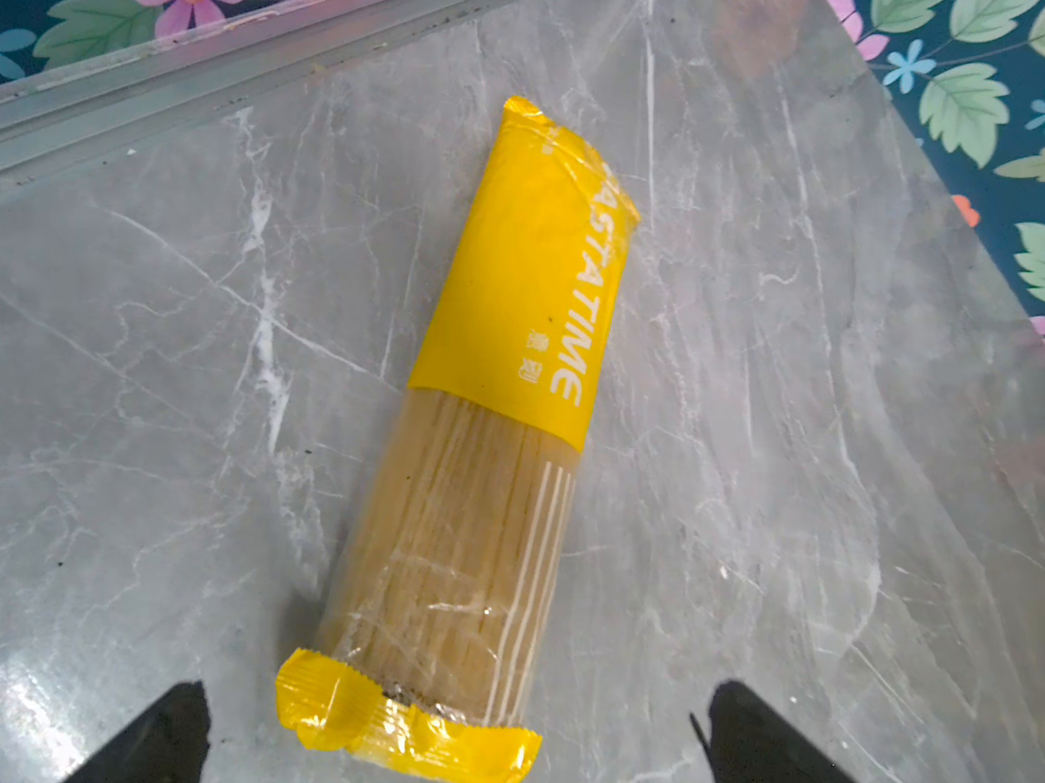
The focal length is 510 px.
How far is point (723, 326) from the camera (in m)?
0.30
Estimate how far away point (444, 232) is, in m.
0.25
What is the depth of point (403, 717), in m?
0.16
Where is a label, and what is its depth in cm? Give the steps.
Pixel: (525, 309)
Edges: (460, 242), (615, 297)
Size in pixels = √((615 - 460)² + (297 - 242)²) = 164 px
Physical size ≈ 7.5 cm
Depth = focal length × physical size / size in pixels = 510 × 7.5 / 164 = 23.3 cm
